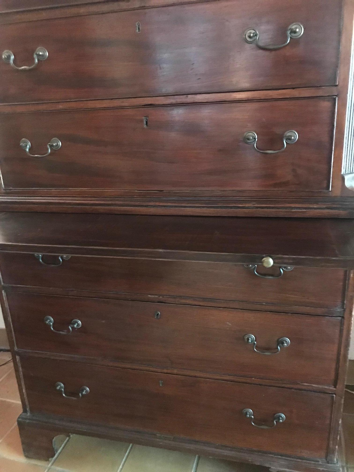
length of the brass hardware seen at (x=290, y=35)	120 millimeters
